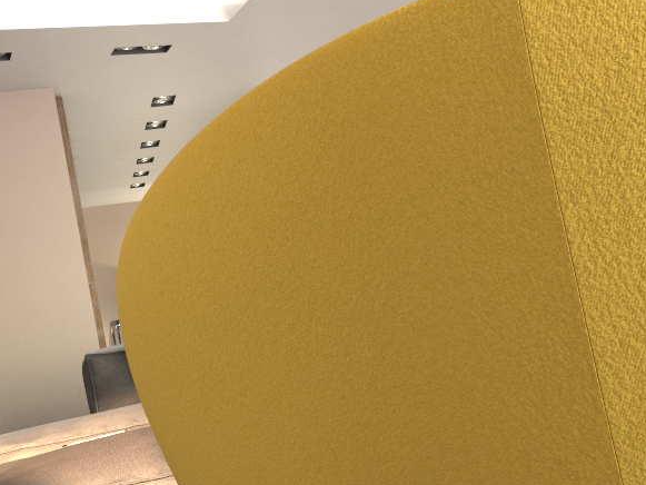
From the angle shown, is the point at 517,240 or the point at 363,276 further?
the point at 363,276

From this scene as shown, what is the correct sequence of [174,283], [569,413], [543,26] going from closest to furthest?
1. [543,26]
2. [569,413]
3. [174,283]

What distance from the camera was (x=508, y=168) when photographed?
752mm

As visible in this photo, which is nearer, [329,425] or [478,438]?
[478,438]

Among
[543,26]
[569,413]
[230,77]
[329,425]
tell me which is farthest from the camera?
[230,77]

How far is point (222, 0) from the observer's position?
20.5 feet

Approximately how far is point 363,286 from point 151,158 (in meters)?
10.4

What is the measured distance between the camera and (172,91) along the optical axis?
7795 mm

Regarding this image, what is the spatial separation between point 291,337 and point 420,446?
16 centimetres

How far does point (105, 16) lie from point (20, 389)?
2.65 metres

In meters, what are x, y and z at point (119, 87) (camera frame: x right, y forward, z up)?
(-1.47, 7.38, 1.13)

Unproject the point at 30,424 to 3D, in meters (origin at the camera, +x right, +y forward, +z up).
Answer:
(-1.98, 6.86, -1.25)

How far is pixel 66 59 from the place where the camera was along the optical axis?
643cm

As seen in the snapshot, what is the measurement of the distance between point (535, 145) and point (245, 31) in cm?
584

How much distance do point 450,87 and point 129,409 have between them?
369cm

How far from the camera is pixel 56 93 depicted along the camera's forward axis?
7292mm

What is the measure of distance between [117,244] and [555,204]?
1385 cm

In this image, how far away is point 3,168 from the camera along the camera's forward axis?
6.97m

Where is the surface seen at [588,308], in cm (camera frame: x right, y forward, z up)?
(21, 74, -5)

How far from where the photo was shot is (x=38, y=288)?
22.8ft

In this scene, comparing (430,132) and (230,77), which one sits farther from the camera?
(230,77)

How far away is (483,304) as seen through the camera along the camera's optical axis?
789 millimetres

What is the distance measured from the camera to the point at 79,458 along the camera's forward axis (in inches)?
113
